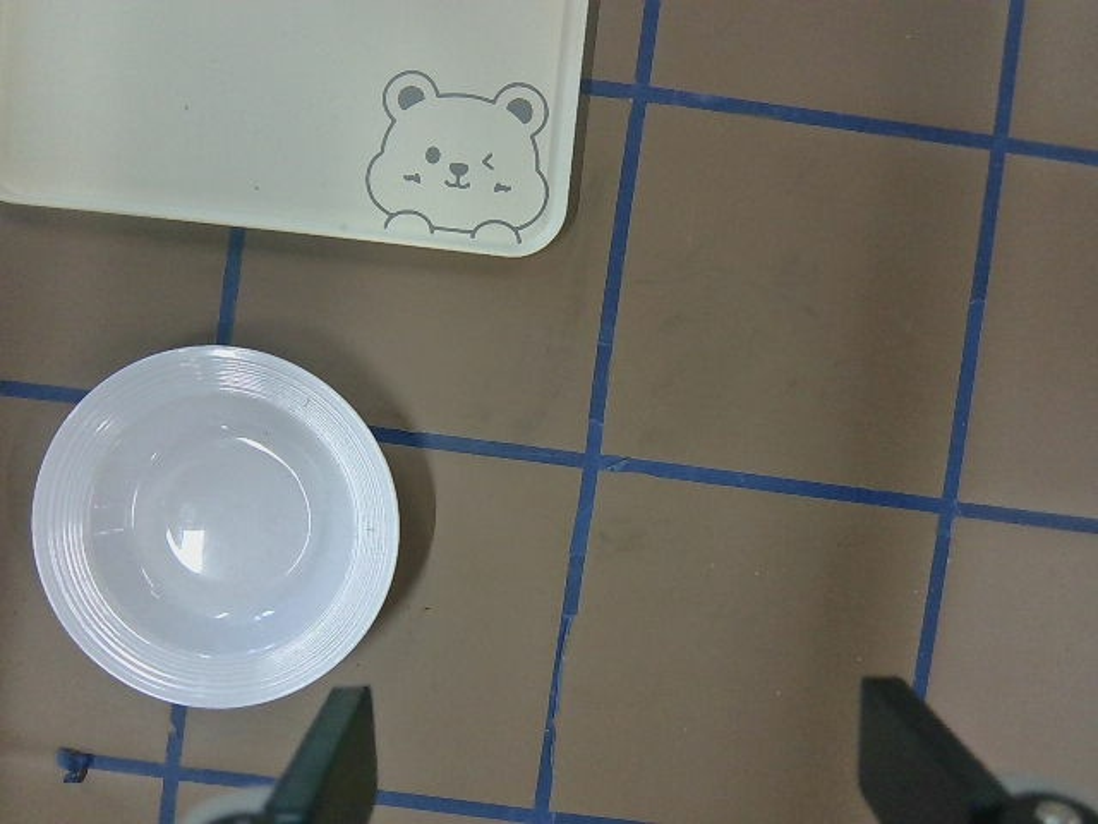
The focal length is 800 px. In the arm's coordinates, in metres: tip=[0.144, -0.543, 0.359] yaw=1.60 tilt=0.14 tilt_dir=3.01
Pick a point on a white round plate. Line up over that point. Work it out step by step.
White round plate: at (215, 531)
Spot straight below the gripper: (562, 516)
Error right in the image ≈ -0.222 m
Error up in the image ≈ -0.004 m
Image right, in the arm's axes = (cos(yaw), sin(yaw)) = (cos(1.60), sin(1.60)) = (-0.029, 1.000)
Image up, in the arm's axes = (-sin(yaw), cos(yaw)) = (-1.000, -0.029)
Move = error right × image right + error up × image up = -0.222 × (-0.029, 1.000) + (-0.004) × (-1.000, -0.029) = (0.010, -0.222) m
Goal = tip + move = (0.144, -0.543) + (0.010, -0.222) = (0.154, -0.765) m
Length of the move = √(0.010² + (-0.222)²) = 0.222 m
Lined up to begin with (within 0.02 m)? 0.222 ≥ 0.02, so no
